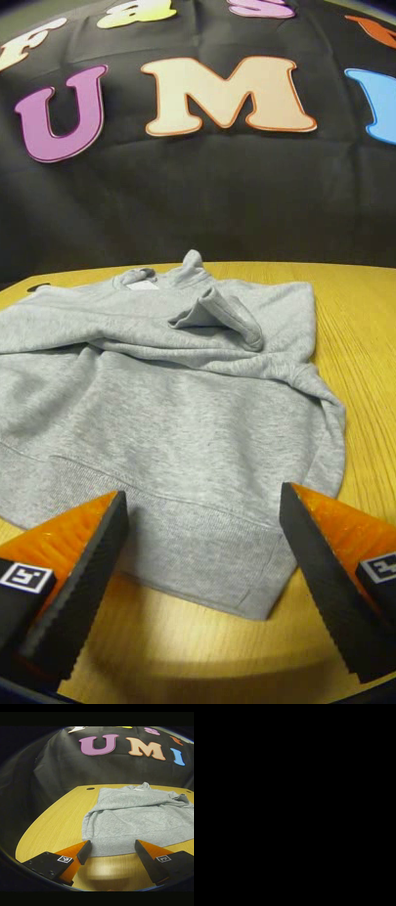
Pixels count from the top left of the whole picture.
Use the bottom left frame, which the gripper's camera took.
Input: What's the as-the-crow-flies distance from the round wooden table at (54, 819) to the grey sweatshirt at (140, 819)? Roughly is fine. Don't use digits.
Output: ten inches
Input: distance from the spot at (167, 838) to the spot at (92, 820)? Roughly is fine. Don't use digits.
Output: seven inches
Input: Depth reading at the round wooden table at (54, 819)? Roughly is fine. Don't use digits.
Output: ten inches
Input: Along the optical axis, what's the offset from the spot at (92, 820) to the spot at (78, 776)? Roughly is fine. Don't use digits.
Output: sixteen inches
Input: From where this photo was taken, how far away is the spot at (77, 812)? Roughly is fine. Don't use digits.
Output: eleven inches
Input: Checking: how far is the spot at (167, 838) from my camera right now? Roughly is fine. Don't use digits.
Output: five inches
